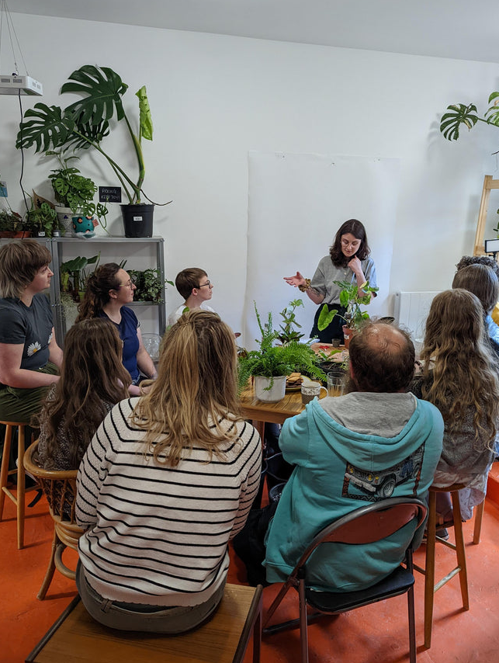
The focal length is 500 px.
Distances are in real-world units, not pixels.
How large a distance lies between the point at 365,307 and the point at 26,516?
2894mm

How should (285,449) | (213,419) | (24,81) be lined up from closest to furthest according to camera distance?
(213,419), (285,449), (24,81)

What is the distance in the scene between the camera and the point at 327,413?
1424 mm

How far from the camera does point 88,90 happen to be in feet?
11.2

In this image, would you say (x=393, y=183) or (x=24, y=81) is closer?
(x=24, y=81)

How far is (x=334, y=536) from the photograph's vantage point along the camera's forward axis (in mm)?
1366

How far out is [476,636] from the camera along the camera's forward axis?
1.89m

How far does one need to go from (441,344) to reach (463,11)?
245 centimetres

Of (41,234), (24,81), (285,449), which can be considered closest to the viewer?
(285,449)

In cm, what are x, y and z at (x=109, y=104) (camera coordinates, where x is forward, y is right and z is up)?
(340, -96, 156)

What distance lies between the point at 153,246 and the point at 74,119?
1005 millimetres

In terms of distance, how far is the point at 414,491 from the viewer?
58.8 inches

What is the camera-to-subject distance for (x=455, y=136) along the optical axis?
4050 millimetres

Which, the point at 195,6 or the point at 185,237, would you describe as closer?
the point at 195,6

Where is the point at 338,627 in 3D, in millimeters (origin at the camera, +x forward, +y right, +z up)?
(1922, 342, -1134)

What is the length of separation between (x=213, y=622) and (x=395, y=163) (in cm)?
380

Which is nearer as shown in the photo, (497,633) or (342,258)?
(497,633)

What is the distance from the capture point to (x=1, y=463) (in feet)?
8.21

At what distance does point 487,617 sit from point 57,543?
170 cm

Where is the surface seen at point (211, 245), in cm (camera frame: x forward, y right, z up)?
(394, -30, 68)

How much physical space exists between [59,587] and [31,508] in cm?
65

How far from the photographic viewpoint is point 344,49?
386 centimetres

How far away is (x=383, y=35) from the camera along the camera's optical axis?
3522mm
